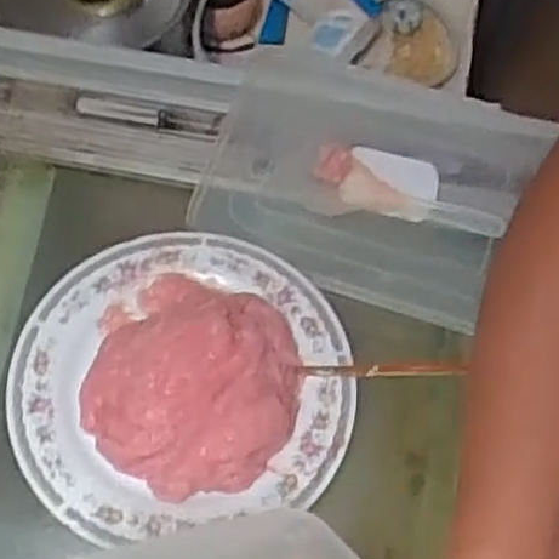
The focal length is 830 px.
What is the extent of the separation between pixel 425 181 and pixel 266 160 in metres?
0.136

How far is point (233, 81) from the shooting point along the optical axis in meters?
0.752

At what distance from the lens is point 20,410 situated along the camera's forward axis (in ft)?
1.971

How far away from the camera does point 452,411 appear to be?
2.168ft

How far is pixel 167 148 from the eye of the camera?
0.731m

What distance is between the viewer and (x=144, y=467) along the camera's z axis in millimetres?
573

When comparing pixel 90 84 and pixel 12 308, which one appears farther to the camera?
pixel 90 84

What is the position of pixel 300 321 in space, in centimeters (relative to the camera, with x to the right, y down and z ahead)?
(1.6, 3.3, 64.5)

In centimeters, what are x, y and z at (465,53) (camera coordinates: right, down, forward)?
(21.6, -25.9, 99.9)

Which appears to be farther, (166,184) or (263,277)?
(166,184)

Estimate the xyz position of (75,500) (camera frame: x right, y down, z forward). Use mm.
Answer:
(-144, 156, 576)

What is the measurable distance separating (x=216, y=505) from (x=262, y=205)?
252mm

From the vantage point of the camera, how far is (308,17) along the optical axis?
39.24 inches

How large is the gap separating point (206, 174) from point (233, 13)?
0.991ft

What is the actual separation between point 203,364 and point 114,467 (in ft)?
0.324

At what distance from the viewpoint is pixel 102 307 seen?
64.9 cm

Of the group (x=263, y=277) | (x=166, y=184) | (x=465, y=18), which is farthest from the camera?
(x=465, y=18)

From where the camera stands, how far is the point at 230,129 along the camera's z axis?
2.382ft

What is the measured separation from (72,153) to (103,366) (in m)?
0.206

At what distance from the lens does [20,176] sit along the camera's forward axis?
2.370 ft

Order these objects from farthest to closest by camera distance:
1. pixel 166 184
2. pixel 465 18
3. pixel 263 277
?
pixel 465 18 → pixel 166 184 → pixel 263 277

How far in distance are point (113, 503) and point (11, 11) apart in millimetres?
513

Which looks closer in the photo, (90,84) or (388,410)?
(388,410)
